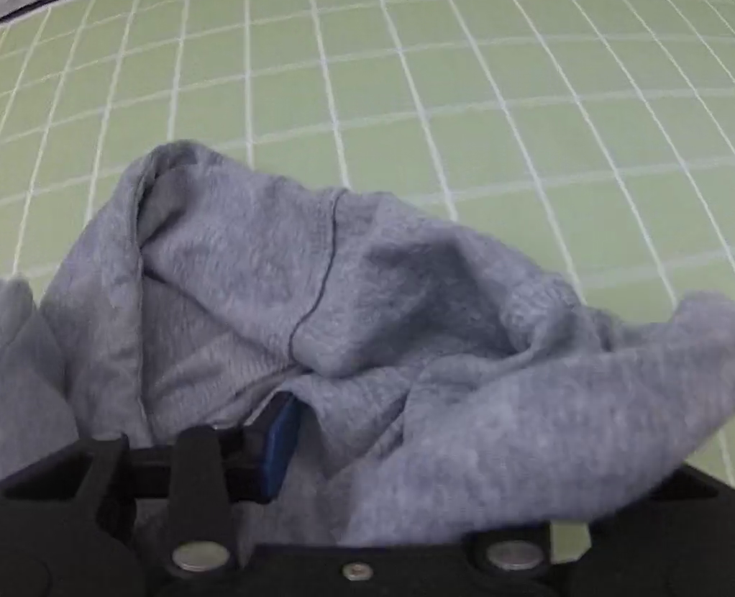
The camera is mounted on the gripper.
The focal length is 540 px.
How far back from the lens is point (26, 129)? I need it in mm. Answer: 244 mm
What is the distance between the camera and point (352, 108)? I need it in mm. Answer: 232 mm
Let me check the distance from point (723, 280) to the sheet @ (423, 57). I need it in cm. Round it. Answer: 18 cm
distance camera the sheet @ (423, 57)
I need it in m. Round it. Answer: 0.25 m
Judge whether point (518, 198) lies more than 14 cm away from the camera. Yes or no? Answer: yes
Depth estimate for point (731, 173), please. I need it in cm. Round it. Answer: 21 cm
